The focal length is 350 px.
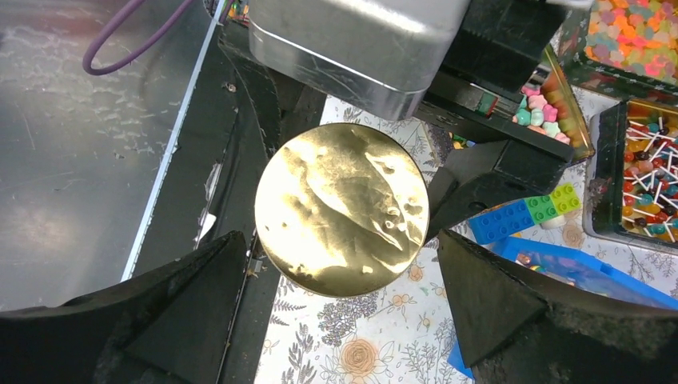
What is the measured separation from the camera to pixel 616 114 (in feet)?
1.403

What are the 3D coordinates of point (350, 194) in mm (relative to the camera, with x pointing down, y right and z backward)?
(-1, 4, -162)

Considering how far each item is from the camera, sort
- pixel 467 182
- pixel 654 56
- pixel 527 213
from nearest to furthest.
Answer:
pixel 467 182 → pixel 527 213 → pixel 654 56

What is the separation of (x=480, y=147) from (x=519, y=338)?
0.284ft

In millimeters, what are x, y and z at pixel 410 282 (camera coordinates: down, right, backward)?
(103, 81, -411)

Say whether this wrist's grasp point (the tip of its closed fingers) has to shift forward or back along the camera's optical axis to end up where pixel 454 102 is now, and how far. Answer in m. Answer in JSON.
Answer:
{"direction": "back", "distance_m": 0.032}

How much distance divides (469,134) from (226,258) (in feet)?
0.352

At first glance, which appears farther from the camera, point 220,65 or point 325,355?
point 220,65

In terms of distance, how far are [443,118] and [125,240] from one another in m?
0.388

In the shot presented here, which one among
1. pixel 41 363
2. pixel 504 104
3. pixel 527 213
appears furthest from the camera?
pixel 527 213

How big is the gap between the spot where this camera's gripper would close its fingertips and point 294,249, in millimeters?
25

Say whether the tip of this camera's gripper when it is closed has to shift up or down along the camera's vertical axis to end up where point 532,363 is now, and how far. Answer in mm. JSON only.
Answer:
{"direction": "down", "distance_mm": 17}

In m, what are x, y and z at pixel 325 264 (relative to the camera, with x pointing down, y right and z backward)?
(0.031, -0.008, -0.160)

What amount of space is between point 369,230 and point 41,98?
0.465 meters

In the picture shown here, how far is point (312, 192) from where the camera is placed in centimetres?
16.2

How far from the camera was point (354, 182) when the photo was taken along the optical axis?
163 millimetres

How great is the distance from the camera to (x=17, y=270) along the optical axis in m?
0.373

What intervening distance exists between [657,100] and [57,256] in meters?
0.764

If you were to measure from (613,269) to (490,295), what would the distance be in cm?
30.9

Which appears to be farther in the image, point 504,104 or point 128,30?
point 128,30

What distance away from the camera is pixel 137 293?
8.0 centimetres

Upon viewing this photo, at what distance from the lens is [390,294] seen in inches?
16.02

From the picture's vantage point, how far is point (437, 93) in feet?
0.387

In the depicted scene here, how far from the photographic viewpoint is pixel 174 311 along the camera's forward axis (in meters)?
0.088

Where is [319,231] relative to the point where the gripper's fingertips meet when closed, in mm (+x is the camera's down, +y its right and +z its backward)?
(-2, -10, -11)

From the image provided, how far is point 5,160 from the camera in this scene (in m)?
0.391

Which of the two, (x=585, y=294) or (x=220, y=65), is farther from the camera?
(x=220, y=65)
